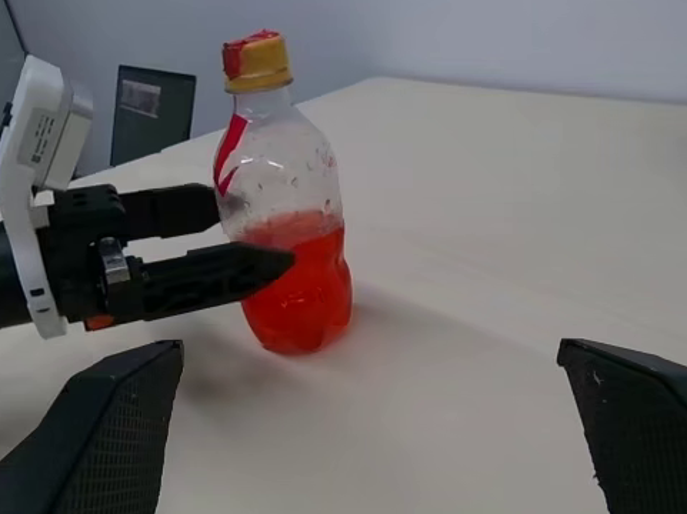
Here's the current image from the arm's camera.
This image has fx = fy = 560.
Q: How wide does the hand have to open to take the tan cap at 256,63? [inches]
A: 1
Q: Measure how far the tan cap at 256,63 and the red-orange drink at 300,313 are from each other. [inches]
A: 5
Q: Camera-wise, the bottle at 274,166 or the red-orange drink at 300,313, which is closer?
A: bottle
